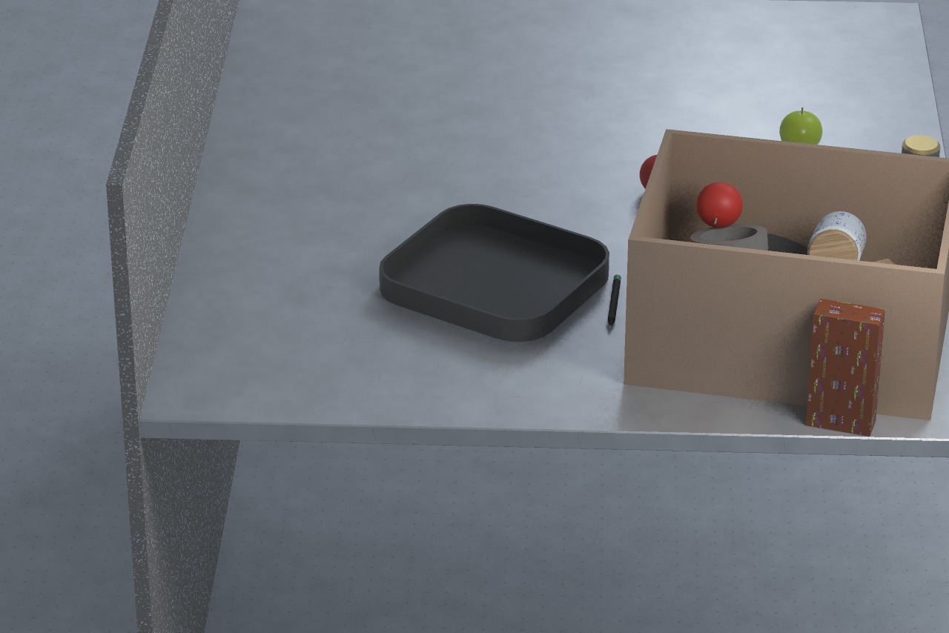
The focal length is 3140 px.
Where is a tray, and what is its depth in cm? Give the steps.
Position in the image: (494, 272)
Endpoints: (401, 243), (586, 301)
Size in the image = sqrt((586 - 401)**2 + (301 - 243)**2) = 194 px
Physical size ~ 27.9 cm
Depth = focal length * physical size / size in the image = 3140 * 27.9 / 194 = 451.6 cm
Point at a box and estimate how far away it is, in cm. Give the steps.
Position in the image: (844, 367)
Endpoints: (810, 364), (879, 370)
Size in the image = sqrt((879 - 810)**2 + (370 - 364)**2) = 69 px
Physical size ~ 8.7 cm
Depth = focal length * physical size / size in the image = 3140 * 8.7 / 69 = 395.9 cm
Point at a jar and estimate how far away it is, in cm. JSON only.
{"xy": [838, 237], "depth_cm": 401.7}
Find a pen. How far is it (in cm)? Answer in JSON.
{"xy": [614, 299], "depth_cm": 426.0}
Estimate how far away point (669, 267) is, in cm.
399.3
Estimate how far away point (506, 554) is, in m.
4.95
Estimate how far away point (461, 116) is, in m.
4.72
